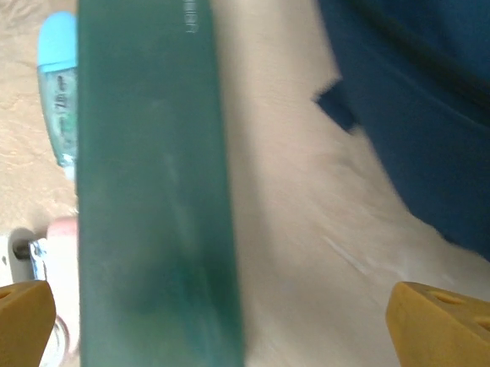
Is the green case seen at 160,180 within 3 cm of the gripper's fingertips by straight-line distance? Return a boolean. false
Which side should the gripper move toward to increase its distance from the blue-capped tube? right
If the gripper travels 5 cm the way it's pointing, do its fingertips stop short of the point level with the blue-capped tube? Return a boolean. true
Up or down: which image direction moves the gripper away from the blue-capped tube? down
